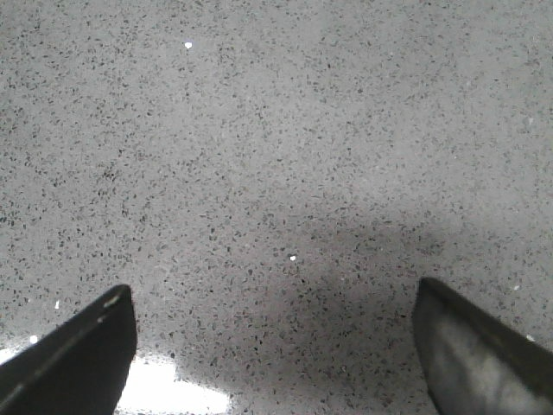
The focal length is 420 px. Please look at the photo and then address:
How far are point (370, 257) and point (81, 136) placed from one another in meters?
0.192

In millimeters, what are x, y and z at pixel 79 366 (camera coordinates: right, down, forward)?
(-37, 32, 82)

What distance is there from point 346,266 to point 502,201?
0.108 metres

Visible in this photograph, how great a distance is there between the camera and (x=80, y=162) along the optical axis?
26.2 cm

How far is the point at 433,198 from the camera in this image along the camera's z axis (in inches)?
10.47

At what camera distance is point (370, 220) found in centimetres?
26.0

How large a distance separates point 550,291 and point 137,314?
9.71 inches

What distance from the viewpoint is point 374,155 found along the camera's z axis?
272 mm

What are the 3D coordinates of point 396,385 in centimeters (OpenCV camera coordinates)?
(6.7, 10.3, 23.6)

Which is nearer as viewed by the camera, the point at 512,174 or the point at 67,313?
the point at 67,313

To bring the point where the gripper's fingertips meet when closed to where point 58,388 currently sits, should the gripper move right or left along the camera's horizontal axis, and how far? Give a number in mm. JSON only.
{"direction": "left", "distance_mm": 40}

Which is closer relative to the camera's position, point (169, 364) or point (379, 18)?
point (169, 364)

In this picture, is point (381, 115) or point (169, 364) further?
point (381, 115)

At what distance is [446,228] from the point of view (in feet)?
0.856

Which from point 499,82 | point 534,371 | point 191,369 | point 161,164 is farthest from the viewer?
point 499,82

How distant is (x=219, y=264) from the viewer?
0.815 ft

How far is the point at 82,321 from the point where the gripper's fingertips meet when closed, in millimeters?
51

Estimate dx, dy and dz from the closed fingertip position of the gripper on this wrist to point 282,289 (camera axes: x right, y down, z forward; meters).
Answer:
(0.002, 0.021, 0.130)

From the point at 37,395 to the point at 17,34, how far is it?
289mm

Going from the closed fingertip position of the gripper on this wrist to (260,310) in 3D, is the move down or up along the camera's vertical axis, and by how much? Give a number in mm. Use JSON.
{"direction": "down", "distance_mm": 33}

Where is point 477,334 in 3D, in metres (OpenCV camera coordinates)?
(0.040, 0.027, 0.085)

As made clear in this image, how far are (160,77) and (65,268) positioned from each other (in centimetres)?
13.2

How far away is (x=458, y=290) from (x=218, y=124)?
0.177 m

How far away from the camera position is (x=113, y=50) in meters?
0.284

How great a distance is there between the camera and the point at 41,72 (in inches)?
10.90

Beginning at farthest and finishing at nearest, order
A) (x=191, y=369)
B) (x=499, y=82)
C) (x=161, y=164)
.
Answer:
(x=499, y=82), (x=161, y=164), (x=191, y=369)

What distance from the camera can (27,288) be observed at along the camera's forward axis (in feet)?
0.789
